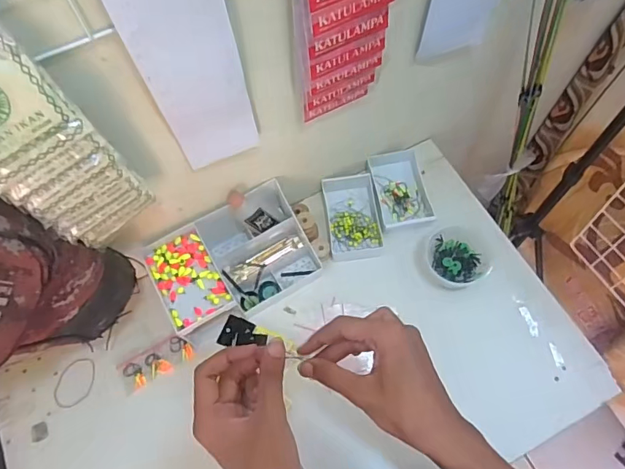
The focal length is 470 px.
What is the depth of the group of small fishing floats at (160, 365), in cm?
70.6
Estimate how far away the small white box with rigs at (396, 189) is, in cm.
79.4
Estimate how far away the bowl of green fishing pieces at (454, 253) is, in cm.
73.6
